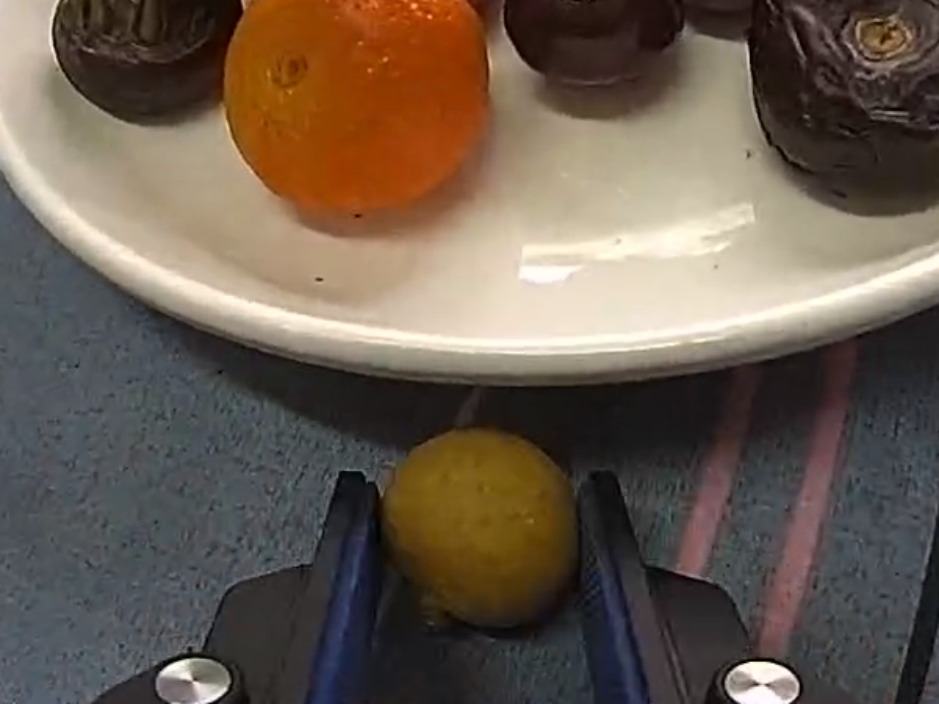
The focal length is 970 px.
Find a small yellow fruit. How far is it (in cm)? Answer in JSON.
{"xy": [478, 526], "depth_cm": 11.1}
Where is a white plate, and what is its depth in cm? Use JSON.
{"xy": [631, 290], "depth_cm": 14.0}
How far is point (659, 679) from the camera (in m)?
0.082
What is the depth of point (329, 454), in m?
0.141
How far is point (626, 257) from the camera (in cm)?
14.6
